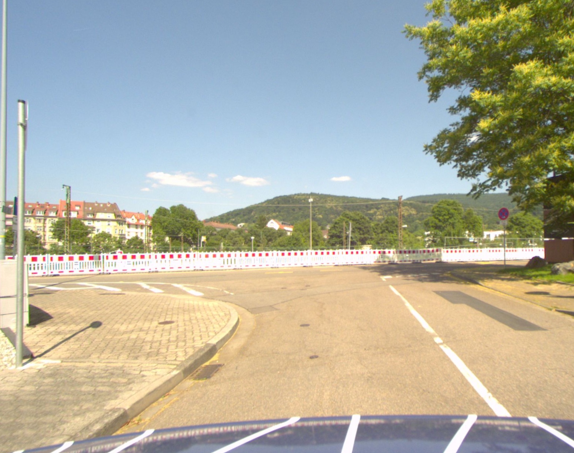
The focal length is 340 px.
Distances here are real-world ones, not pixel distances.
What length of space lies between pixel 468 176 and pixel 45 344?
49.8 ft

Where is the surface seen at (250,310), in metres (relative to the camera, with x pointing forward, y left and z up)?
(9.25, 0.84, -2.20)

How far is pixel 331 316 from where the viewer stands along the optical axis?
7.68 meters

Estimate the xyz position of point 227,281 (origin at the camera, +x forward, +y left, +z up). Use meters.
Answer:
(16.15, 2.44, -2.47)

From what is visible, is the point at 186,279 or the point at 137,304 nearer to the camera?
the point at 137,304

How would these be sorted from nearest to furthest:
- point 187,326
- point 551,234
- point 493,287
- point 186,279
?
point 187,326
point 493,287
point 551,234
point 186,279

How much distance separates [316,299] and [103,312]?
5.36 m

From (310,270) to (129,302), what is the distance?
34.7 feet

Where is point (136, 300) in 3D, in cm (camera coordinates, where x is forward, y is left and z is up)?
(1185, 449, -234)

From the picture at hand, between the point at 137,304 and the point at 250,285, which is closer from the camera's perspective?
the point at 137,304

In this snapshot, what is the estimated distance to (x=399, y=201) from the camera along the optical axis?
180 feet

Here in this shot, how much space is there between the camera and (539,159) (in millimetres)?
9226

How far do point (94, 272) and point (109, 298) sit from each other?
8.50 m

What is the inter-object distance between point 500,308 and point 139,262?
18.2 metres

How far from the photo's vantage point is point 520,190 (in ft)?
32.3

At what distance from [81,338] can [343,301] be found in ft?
19.2

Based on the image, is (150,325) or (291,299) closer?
(150,325)

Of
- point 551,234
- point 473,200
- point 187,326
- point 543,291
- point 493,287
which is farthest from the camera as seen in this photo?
point 551,234

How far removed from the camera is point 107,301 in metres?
11.3

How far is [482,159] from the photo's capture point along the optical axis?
476 inches

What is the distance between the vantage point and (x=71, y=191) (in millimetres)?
54823

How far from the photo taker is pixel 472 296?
973cm

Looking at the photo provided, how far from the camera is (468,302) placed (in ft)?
28.8
